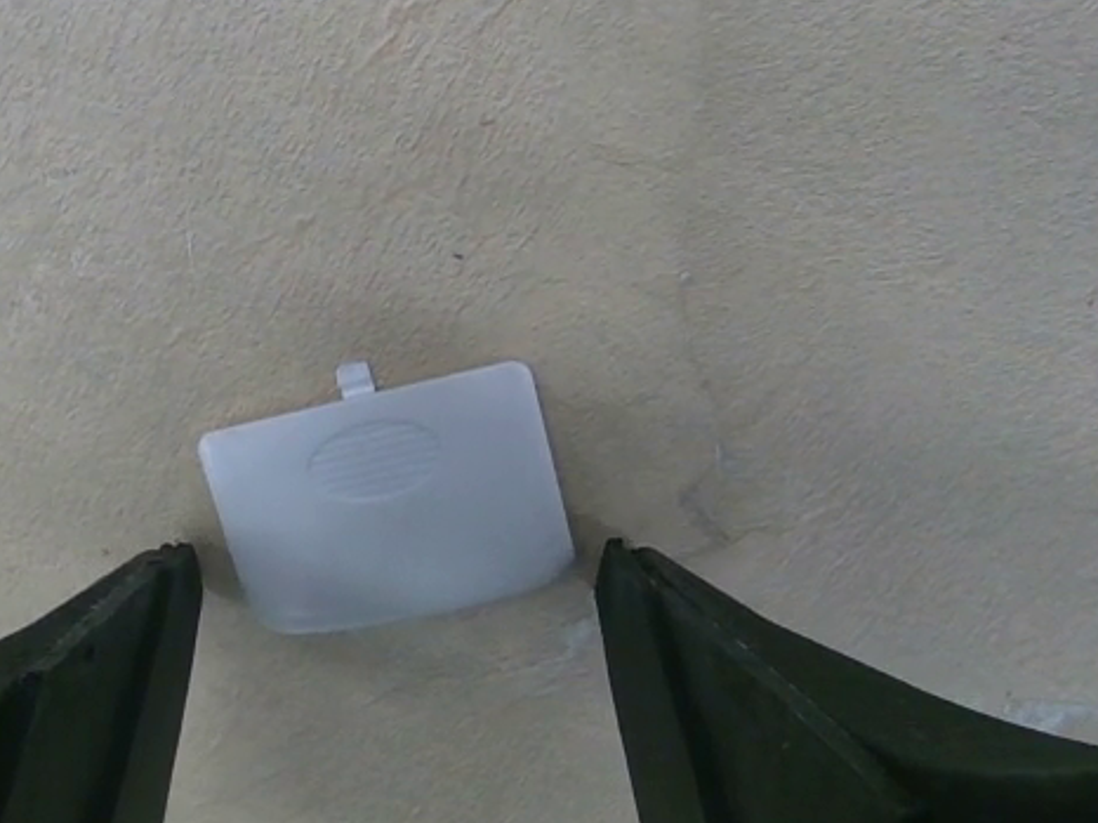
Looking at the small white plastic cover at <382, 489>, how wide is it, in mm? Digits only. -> 49
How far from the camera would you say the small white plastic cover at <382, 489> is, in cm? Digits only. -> 14.6
